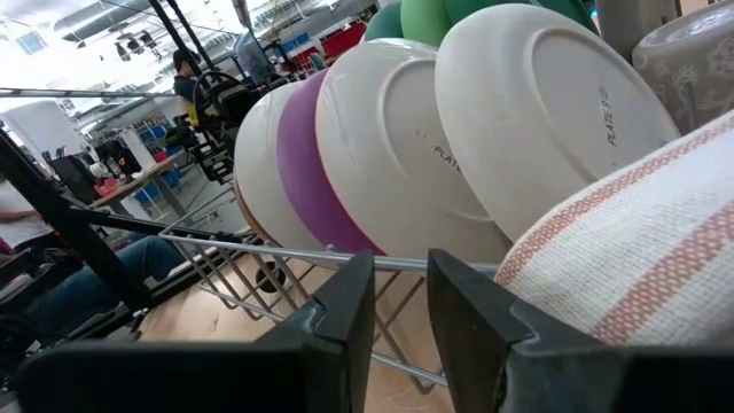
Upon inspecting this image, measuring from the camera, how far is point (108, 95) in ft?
13.757

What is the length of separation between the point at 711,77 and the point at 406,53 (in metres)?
0.204

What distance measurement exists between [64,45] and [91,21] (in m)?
0.391

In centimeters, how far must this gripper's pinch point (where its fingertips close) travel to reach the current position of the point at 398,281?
28.3

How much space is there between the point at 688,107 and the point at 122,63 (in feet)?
17.382

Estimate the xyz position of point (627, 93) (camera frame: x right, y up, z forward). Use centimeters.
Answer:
(15.4, 6.4, 21.2)

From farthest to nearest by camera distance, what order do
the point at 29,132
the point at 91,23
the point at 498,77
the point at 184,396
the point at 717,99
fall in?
the point at 91,23, the point at 29,132, the point at 717,99, the point at 498,77, the point at 184,396

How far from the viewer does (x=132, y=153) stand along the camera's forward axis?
351.3 centimetres

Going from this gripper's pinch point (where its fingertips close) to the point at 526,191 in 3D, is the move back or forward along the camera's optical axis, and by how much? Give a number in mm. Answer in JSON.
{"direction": "forward", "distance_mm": 42}

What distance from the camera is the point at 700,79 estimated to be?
25.0cm

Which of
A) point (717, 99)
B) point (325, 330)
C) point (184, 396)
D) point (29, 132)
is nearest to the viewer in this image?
point (184, 396)

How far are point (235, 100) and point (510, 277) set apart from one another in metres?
0.571

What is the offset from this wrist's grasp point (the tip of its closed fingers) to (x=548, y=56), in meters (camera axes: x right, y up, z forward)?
(0.087, 0.096, 0.083)

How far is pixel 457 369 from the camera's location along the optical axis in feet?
0.276

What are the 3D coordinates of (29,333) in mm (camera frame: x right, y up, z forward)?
(-646, -250, 717)

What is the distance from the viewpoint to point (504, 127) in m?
0.157

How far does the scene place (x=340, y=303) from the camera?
0.231 ft

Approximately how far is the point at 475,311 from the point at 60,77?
211.11 inches

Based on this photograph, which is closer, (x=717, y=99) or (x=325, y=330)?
(x=325, y=330)

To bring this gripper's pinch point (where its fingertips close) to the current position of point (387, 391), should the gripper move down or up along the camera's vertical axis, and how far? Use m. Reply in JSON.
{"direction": "down", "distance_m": 0.121}

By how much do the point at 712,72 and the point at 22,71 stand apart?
5.377m

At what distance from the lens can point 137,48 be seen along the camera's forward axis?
4298mm

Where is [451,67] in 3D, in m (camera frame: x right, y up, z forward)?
(0.042, 0.064, 0.173)

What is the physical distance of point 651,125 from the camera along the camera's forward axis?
21.0cm

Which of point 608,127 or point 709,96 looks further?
point 709,96

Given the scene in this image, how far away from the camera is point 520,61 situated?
0.178 metres
